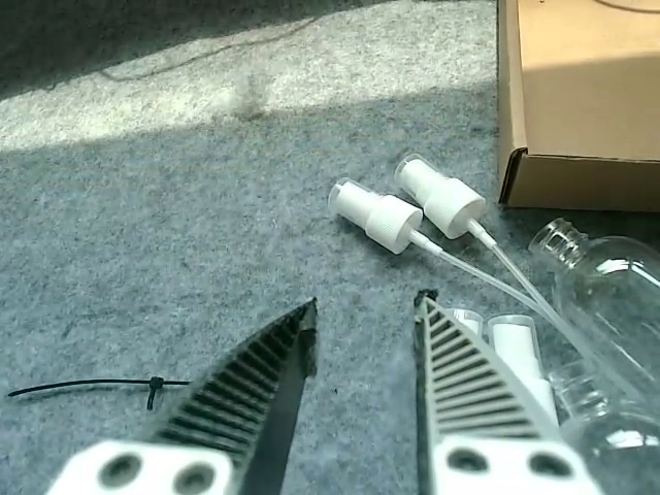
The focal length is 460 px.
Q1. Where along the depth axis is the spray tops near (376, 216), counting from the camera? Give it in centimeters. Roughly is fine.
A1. The spray tops near (376, 216) sits about 21 centimeters away.

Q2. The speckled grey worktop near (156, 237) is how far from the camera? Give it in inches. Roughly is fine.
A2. 10 inches.

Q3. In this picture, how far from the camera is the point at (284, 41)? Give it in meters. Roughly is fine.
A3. 0.30 meters, roughly.

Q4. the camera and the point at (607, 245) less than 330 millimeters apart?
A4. yes

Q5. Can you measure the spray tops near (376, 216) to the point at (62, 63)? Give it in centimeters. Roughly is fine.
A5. ~27 centimeters

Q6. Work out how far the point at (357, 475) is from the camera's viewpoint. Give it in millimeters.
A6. The point at (357, 475) sits about 183 millimeters away.

